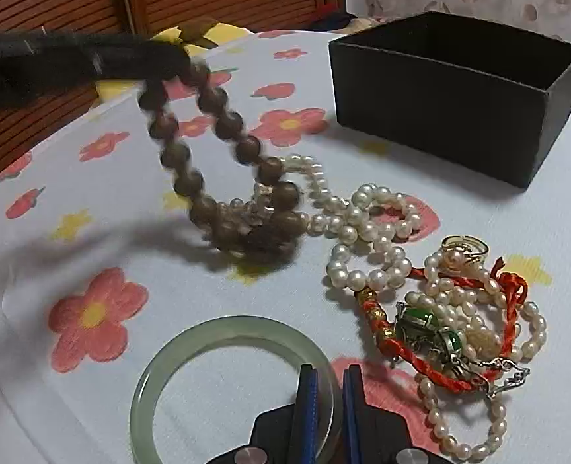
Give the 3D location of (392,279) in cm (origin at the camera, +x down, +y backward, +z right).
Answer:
(1.7, -14.6, 3.9)

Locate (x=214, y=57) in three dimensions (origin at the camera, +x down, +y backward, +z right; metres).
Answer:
(-0.203, -0.438, -0.085)

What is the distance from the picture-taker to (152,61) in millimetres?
143

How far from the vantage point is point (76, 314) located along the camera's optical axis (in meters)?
0.169

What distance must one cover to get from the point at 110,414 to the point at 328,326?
3.48 inches

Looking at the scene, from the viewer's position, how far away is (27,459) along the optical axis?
116mm

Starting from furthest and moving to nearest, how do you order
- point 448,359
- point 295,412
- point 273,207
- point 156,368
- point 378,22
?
point 378,22 > point 273,207 > point 156,368 > point 448,359 > point 295,412

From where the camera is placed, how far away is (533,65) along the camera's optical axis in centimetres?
23.7

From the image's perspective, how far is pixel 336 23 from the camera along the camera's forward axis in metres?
1.248

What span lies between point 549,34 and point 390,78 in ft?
6.612

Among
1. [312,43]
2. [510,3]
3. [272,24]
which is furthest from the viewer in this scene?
[510,3]

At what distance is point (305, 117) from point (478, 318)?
0.619 ft

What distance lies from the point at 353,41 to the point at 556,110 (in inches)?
5.01

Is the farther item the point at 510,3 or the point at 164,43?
the point at 510,3

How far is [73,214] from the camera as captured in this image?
9.23 inches

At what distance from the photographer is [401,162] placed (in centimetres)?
21.6

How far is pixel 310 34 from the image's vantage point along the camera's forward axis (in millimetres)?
456

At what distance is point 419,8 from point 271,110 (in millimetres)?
2133

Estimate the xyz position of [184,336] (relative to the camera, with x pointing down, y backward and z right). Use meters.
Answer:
(0.039, -0.150, -0.039)

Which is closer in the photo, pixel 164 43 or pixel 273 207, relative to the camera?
pixel 164 43

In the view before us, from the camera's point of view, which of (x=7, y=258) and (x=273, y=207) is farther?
(x=7, y=258)

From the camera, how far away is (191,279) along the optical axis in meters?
0.173

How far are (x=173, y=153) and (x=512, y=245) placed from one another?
0.151m
